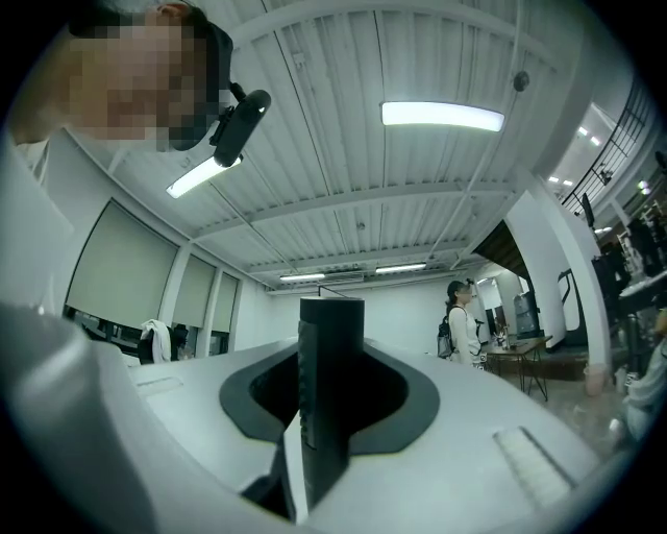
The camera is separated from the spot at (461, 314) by 3.8 feet.
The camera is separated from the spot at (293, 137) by 4.3 feet.
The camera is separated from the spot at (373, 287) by 15.1 feet.
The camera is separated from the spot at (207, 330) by 8.6 feet.
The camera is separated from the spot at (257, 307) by 14.2 feet.
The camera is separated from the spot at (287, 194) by 6.5 feet.
